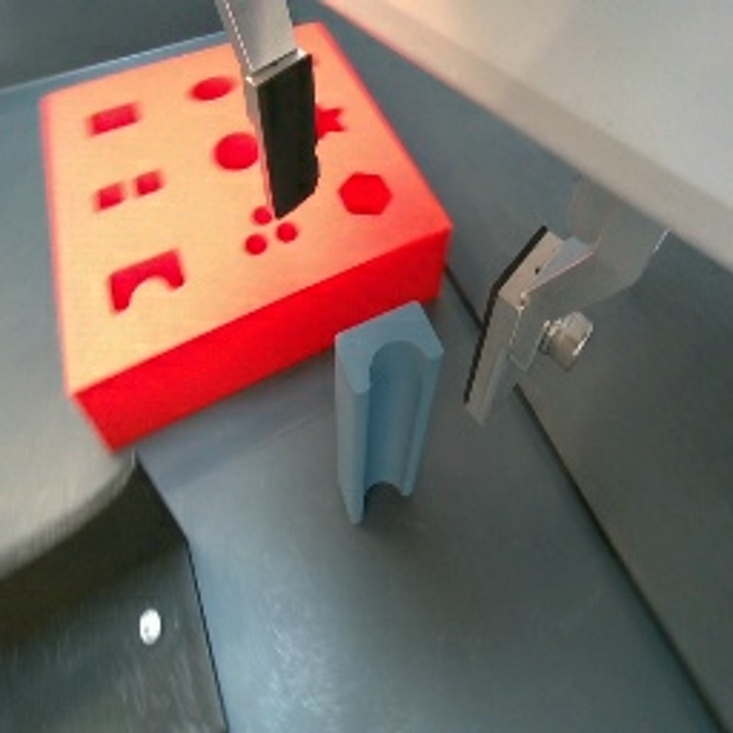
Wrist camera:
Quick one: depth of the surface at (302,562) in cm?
23.7 centimeters
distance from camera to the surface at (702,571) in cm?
21.0 centimeters
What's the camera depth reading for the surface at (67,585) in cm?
20.3 centimeters
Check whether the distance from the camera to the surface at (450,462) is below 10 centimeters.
no
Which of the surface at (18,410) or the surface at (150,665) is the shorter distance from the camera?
the surface at (150,665)
